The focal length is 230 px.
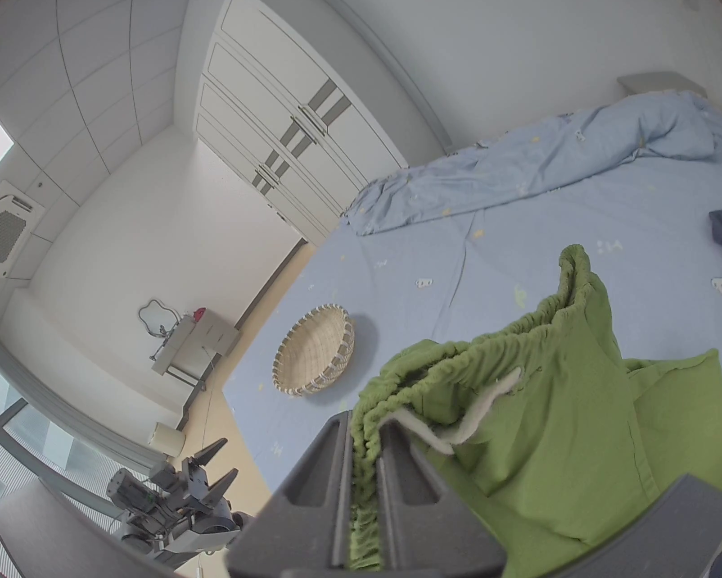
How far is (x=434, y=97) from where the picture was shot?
1.208 metres

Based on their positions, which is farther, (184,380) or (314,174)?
(184,380)

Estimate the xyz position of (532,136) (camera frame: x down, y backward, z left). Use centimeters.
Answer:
(-47.2, -54.1, -52.4)

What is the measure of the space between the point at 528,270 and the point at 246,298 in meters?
4.175

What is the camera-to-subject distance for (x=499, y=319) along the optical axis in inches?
14.98

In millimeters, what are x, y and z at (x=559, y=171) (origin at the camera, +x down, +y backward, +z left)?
(-295, -436, -493)

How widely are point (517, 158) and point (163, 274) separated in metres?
4.283

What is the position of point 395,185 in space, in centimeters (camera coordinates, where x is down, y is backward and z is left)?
(-47.0, -101.2, -15.9)

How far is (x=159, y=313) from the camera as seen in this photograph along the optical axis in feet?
9.784

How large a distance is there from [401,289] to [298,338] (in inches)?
14.33

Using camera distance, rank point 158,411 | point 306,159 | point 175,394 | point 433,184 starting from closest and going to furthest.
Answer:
point 433,184 → point 306,159 → point 158,411 → point 175,394

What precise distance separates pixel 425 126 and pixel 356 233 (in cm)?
94.3

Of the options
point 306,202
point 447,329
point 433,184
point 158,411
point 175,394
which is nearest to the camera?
point 447,329

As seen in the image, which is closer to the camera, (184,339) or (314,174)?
(314,174)

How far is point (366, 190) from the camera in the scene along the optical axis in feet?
3.801

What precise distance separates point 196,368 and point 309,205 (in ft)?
11.238

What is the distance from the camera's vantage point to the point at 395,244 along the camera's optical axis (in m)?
0.801

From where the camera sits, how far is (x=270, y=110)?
1252 mm

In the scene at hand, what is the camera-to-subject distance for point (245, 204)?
3.513 m

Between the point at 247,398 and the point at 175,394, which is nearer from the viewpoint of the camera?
the point at 247,398

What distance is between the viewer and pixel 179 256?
3069 mm

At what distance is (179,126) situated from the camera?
252.1cm

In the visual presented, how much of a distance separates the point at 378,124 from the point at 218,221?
329.5 cm
